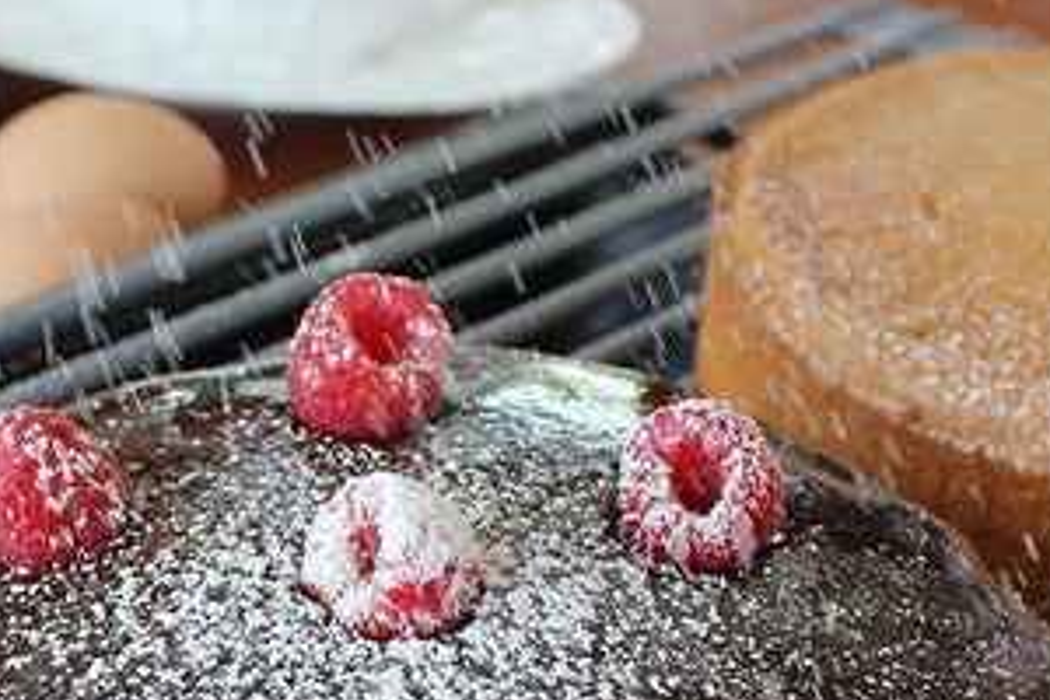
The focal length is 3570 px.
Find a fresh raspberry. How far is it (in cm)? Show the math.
Position in the image: (701, 488)
Edge pixels: (656, 411), (747, 565)
Size in the image = √((747 − 656)² + (565 − 411)²) = 179 px
True size ≈ 2.6 cm
Depth = focal length × true size / size in the image = 3570 × 2.6 / 179 = 51.9 cm
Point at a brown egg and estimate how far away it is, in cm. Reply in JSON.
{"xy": [99, 159], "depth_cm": 75.8}
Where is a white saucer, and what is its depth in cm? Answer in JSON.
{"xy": [43, 40], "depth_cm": 82.4}
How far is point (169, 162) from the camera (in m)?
0.764
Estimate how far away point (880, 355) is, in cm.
58.8
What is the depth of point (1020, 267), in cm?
59.8
